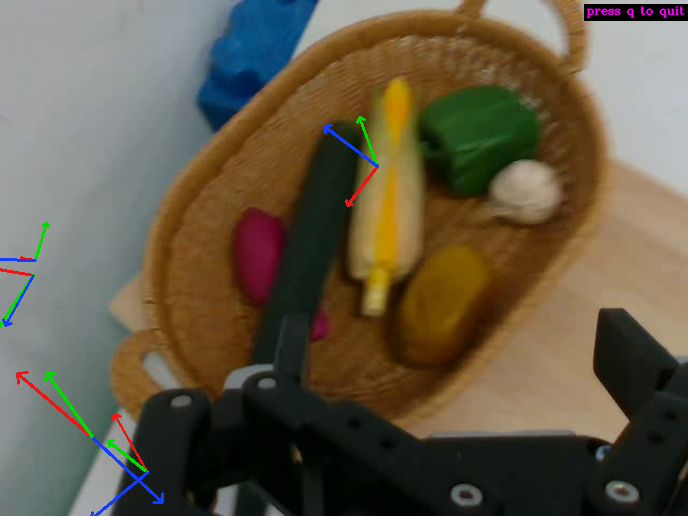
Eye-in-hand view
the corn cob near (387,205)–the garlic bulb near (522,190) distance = 9.8 centimeters
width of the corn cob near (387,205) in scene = 5.2 centimeters
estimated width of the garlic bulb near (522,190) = 5.2 centimeters
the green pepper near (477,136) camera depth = 47.6 centimeters
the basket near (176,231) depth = 49.7 centimeters
